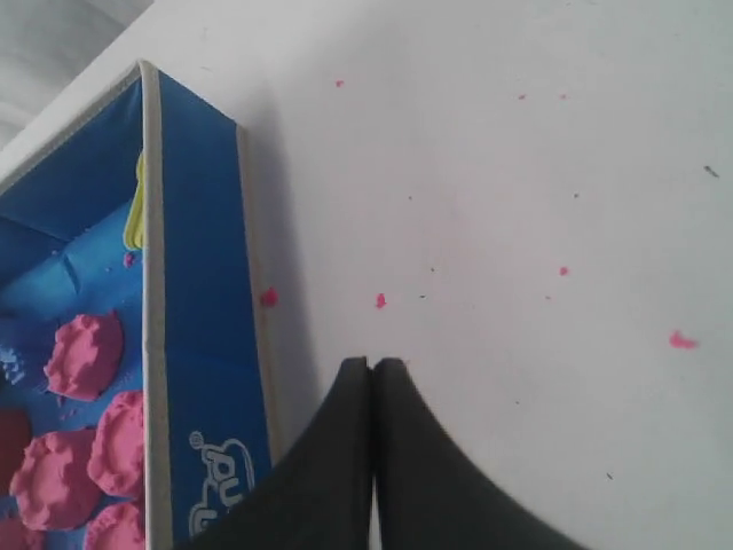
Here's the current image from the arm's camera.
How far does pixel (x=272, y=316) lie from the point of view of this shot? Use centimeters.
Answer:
36.3cm
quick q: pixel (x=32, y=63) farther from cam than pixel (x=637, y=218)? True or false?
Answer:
True
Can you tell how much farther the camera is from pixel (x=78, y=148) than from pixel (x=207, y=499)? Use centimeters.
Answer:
15.5cm
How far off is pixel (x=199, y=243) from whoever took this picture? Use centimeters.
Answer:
33.9cm
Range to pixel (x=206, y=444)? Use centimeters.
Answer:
27.3cm
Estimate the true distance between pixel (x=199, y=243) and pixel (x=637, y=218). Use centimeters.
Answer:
23.8cm
